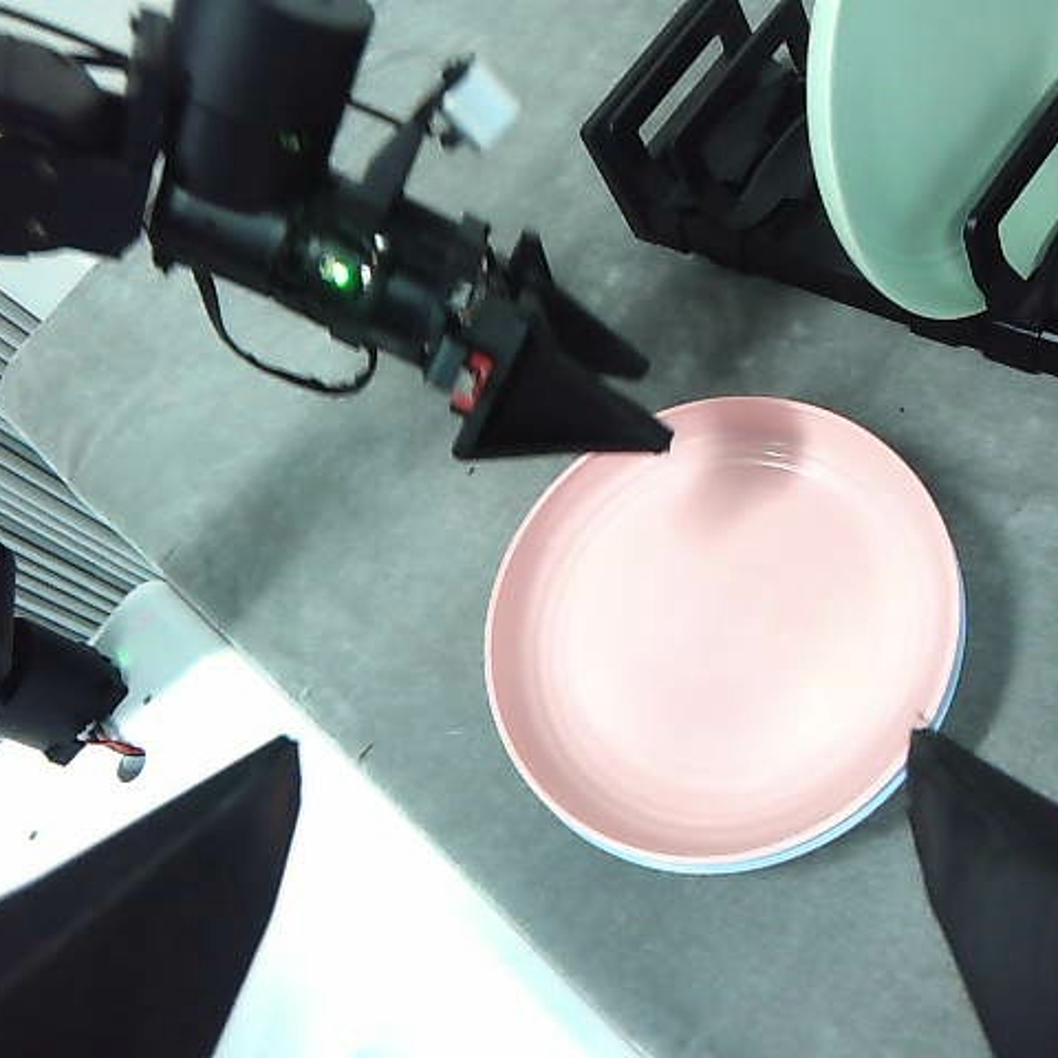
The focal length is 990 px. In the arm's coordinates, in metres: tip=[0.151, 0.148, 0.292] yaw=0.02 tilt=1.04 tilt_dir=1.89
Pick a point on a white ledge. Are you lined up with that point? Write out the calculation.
White ledge: pixel (355, 970)
Going straight down, the gripper lands at: (970, 1040)
Gap right in the image ≈ -0.250 m
Gap up in the image ≈ 0.037 m
Image right, in the arm's axes = (cos(yaw), sin(yaw)) = (cos(0.02), sin(0.02)) = (1.000, 0.020)
Image up, in the arm's axes = (-sin(yaw), cos(yaw)) = (-0.020, 1.000)
Move = gap right × image right + gap up × image up = -0.250 × (1.000, 0.020) + 0.037 × (-0.020, 1.000) = (-0.251, 0.032) m
Goal = tip + move = (0.151, 0.148) + (-0.251, 0.032) = (-0.100, 0.180) m
Length of the move = √((-0.251)² + 0.032²) = 0.253 m
Lined up (within 0.02 m)? 0.253 ≥ 0.02, so no
